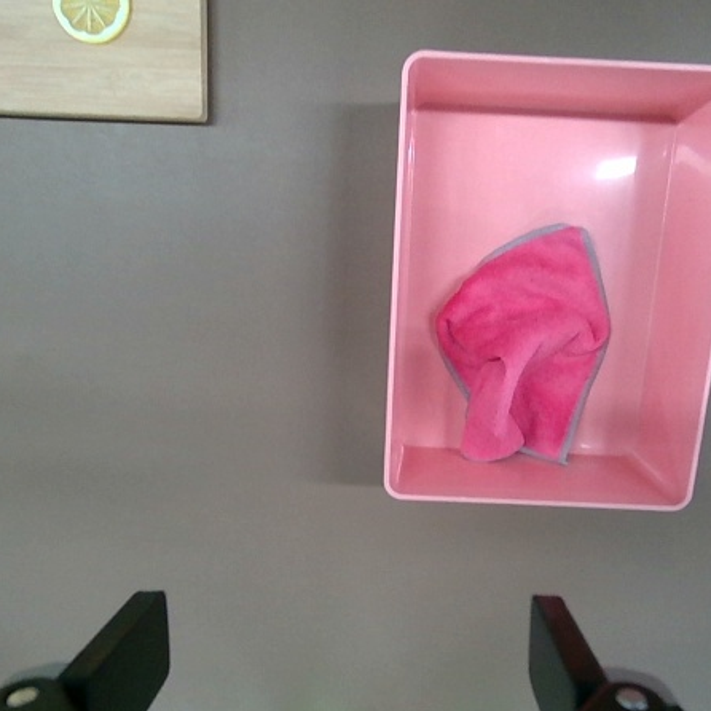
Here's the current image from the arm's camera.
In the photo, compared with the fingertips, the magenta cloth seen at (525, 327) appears higher.
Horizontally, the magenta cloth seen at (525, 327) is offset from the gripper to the right.
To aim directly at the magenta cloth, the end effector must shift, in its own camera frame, up.
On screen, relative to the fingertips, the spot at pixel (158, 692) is lower.
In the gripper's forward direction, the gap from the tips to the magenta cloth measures 38 cm.
